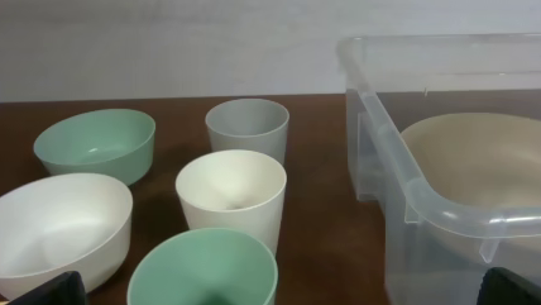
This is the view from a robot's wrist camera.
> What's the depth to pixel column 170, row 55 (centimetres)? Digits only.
59.7
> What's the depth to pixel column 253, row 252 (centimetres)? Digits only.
24.5
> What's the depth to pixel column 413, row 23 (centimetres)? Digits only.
56.6
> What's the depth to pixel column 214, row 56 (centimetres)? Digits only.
59.6
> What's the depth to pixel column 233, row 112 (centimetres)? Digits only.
40.1
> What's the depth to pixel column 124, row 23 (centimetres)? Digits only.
57.4
